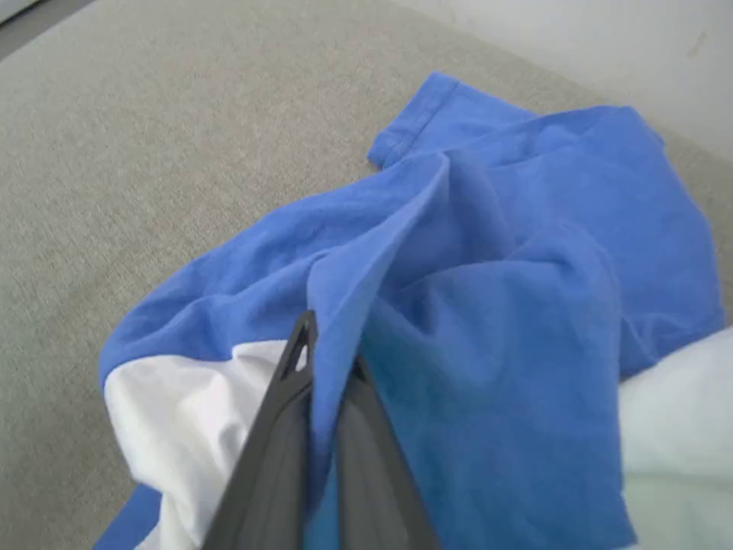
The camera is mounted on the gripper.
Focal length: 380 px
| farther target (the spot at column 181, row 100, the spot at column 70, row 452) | spot at column 181, row 100 |
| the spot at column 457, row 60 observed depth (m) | 0.27 |
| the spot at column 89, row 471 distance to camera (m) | 0.15 |
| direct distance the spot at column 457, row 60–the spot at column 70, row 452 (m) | 0.33 |
